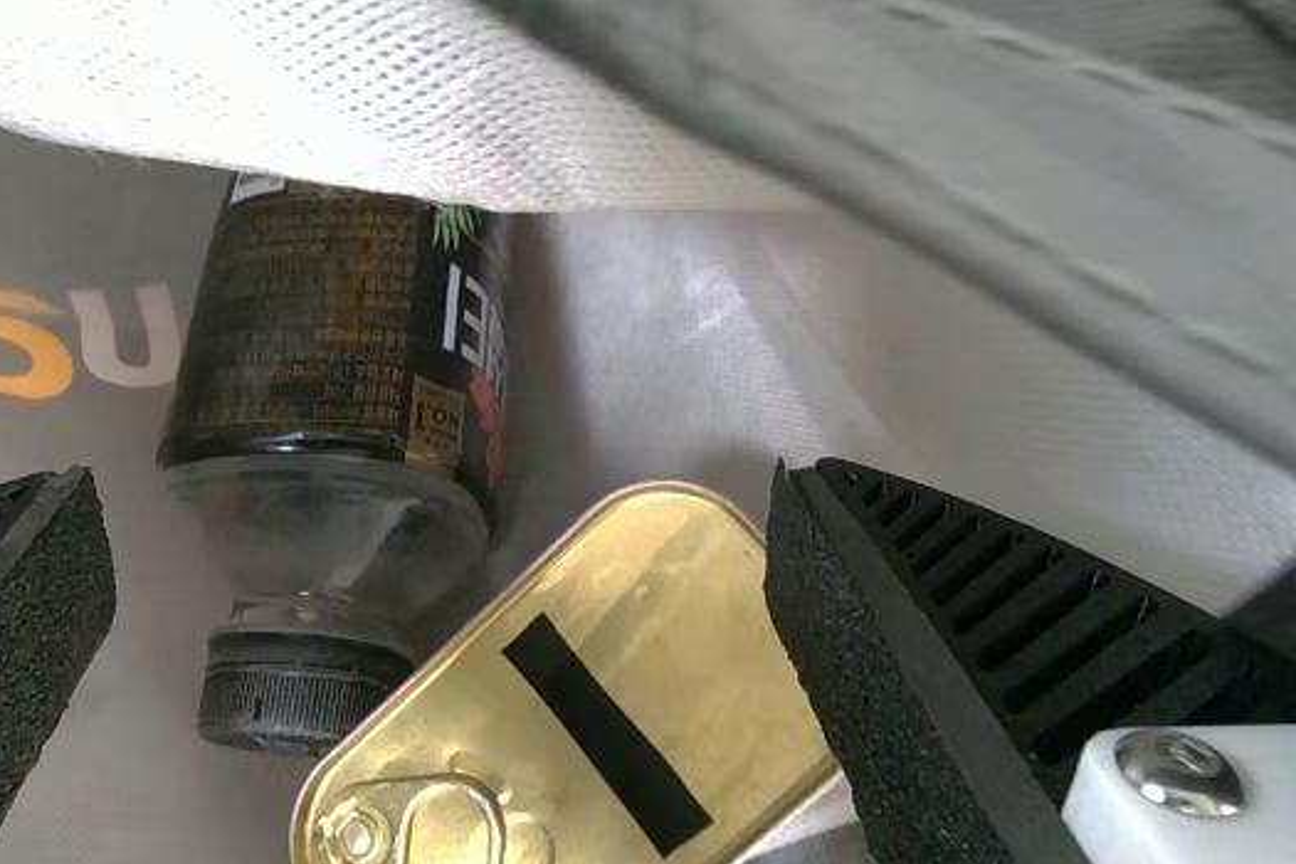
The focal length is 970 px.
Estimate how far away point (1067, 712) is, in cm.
7.1
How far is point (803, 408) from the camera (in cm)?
23.6
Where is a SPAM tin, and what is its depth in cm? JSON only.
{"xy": [618, 704], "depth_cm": 17.0}
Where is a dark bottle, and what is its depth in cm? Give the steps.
Location: (334, 408)
Edge pixels: (158, 446), (494, 500)
Apparent size = sqrt((494 - 158)^2 + (500 - 446)^2) = 340 px
Physical size: about 6.6 cm
Depth = focal length * physical size / apparent size = 970 * 6.6 / 340 = 18.8 cm
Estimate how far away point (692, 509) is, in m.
0.183
